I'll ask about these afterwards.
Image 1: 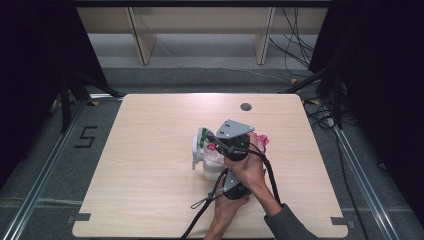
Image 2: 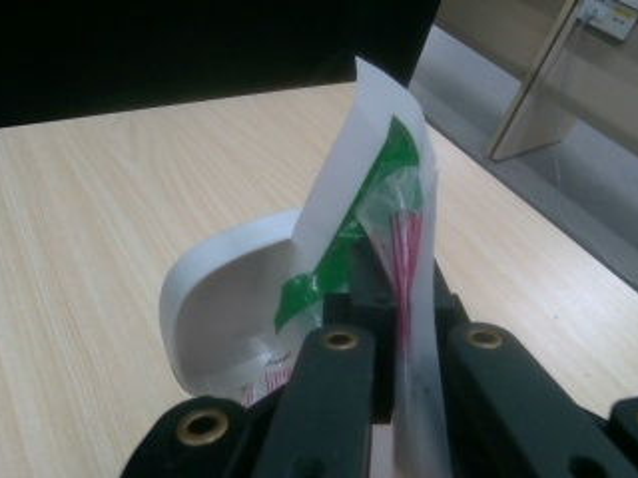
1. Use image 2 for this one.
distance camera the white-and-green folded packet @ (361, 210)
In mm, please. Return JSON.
{"estimate_mm": 103}
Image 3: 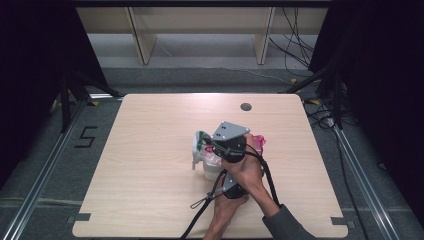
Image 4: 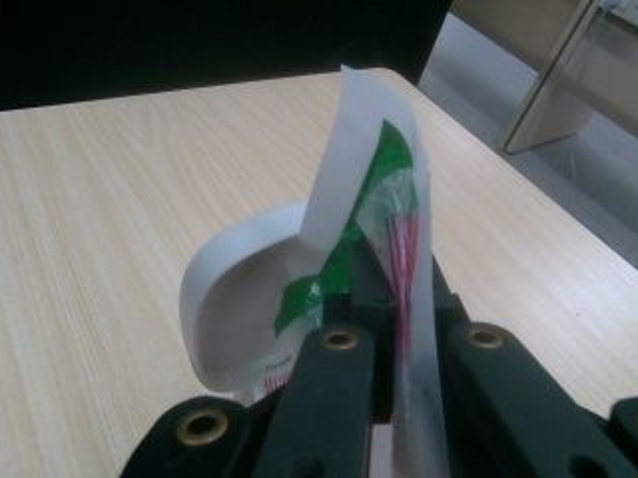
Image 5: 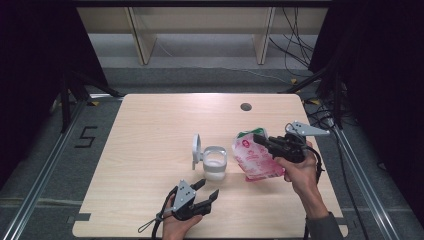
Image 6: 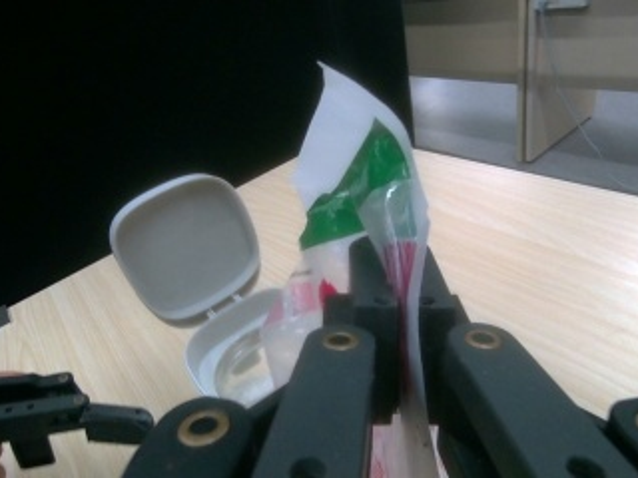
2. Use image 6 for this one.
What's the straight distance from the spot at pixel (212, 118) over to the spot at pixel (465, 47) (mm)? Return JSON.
{"estimate_mm": 1180}
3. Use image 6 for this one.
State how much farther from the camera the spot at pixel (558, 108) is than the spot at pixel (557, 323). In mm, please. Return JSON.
{"estimate_mm": 1433}
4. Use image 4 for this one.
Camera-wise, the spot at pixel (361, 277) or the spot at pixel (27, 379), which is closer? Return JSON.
{"estimate": "spot at pixel (361, 277)"}
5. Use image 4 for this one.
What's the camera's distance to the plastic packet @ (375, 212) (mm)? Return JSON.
{"estimate_mm": 95}
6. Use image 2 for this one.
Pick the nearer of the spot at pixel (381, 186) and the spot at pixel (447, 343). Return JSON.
{"estimate": "spot at pixel (447, 343)"}
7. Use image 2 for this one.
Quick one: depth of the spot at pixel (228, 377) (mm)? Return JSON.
{"estimate_mm": 163}
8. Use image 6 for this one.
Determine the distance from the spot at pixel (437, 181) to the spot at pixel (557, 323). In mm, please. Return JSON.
{"estimate_mm": 260}
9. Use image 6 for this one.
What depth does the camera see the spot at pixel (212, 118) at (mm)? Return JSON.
{"estimate_mm": 1014}
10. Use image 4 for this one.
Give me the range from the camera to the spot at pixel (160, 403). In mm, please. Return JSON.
{"estimate_mm": 253}
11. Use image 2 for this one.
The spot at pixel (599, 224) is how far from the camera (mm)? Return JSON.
{"estimate_mm": 1629}
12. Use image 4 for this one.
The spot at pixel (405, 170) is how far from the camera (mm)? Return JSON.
{"estimate_mm": 92}
